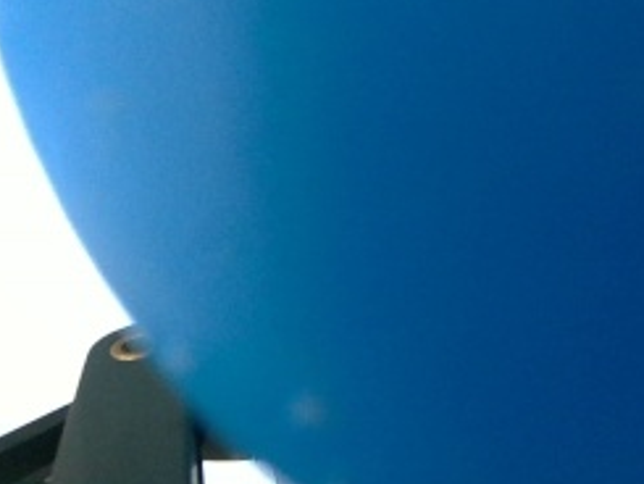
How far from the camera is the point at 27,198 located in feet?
0.776

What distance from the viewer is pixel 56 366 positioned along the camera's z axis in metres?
0.185

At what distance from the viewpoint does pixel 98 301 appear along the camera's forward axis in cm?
20.0

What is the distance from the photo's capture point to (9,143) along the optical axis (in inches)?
10.30

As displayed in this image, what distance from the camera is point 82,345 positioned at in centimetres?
18.9
